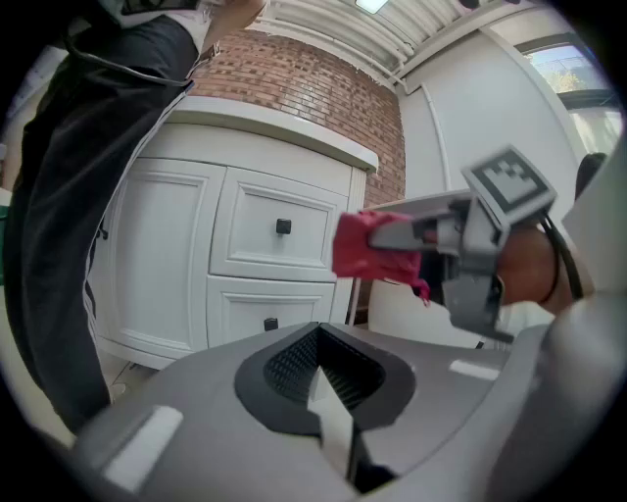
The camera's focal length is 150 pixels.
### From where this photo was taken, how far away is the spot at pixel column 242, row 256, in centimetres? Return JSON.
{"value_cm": 28.6}

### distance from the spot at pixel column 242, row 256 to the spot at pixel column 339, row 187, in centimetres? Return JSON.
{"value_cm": 28.4}

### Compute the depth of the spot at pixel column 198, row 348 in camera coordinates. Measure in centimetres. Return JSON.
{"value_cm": 24.6}

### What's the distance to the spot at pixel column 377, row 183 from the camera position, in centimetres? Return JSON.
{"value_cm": 103.5}

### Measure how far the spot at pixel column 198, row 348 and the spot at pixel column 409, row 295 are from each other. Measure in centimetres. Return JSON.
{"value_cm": 71.1}

